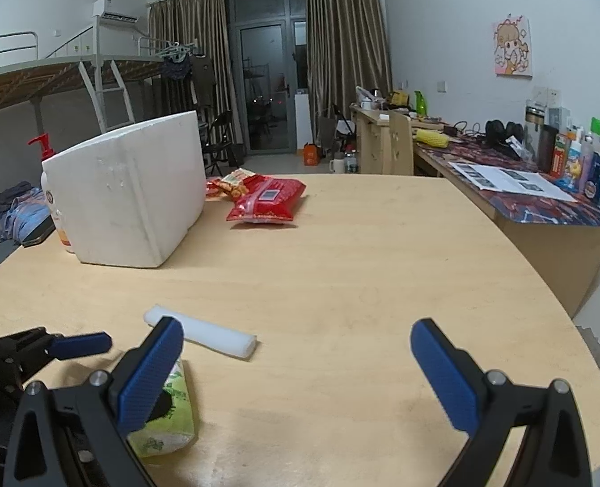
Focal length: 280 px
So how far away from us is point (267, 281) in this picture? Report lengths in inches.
10.7 inches
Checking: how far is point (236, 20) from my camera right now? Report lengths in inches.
110.4 inches
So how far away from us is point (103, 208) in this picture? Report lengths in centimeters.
25.2 centimeters
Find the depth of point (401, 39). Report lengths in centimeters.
221.1 centimeters
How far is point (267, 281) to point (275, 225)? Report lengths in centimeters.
11.9 centimeters
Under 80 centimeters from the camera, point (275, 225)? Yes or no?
Yes
